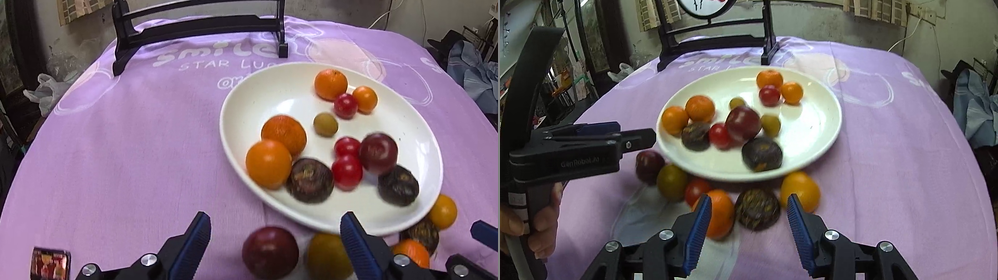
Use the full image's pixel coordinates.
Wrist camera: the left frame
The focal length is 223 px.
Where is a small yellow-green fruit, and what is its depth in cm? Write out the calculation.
Location: (325, 125)
Edge pixels: (313, 120), (338, 128)
Size in pixels = sqrt((338 - 313)^2 + (128 - 120)^2) = 26 px
Real size: about 2.9 cm
Depth = focal length * real size / size in pixels = 223 * 2.9 / 26 = 24.9 cm
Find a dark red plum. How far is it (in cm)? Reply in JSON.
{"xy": [378, 153], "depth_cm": 17.9}
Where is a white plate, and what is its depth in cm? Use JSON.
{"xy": [241, 109], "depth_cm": 24.7}
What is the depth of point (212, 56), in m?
0.358
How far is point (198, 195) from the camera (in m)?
0.199
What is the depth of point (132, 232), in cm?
16.7
